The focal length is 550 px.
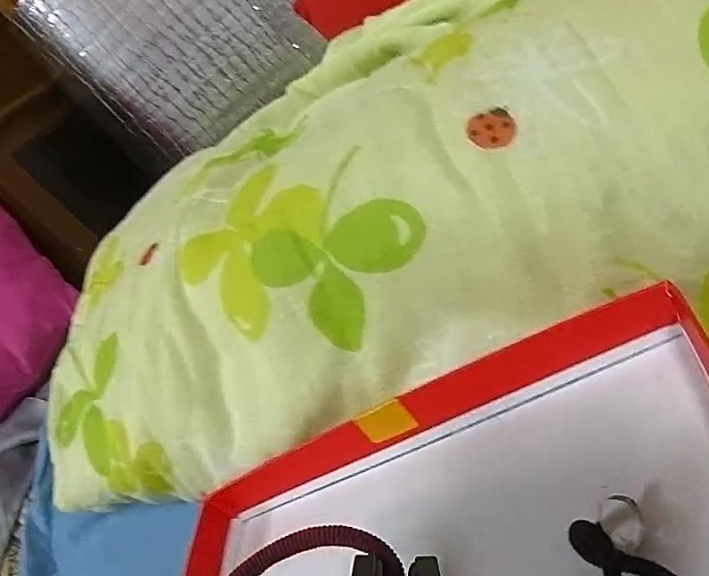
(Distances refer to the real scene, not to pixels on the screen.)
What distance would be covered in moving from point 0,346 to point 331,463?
1.979 feet

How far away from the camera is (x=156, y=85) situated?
2.755ft

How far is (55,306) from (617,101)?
680mm

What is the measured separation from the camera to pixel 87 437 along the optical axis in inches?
13.25

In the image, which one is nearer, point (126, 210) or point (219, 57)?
point (219, 57)

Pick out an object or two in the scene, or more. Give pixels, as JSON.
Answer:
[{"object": "dark maroon elastic hair band", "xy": [271, 574]}]

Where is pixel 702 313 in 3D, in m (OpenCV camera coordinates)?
(0.135, 0.003, 0.184)

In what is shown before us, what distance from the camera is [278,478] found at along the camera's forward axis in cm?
27.3

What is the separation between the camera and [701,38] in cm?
15.6

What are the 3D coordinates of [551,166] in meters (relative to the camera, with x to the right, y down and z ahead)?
(0.071, -0.047, 0.190)

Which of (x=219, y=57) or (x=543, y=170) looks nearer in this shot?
(x=543, y=170)

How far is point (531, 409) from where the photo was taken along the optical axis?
0.696ft

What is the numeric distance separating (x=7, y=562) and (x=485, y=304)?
2.045 ft

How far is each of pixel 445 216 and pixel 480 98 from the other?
0.173 ft

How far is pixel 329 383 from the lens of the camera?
0.851 ft

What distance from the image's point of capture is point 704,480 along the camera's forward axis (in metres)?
0.144

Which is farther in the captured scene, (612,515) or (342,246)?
(342,246)

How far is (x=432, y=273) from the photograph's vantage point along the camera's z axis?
0.222 metres
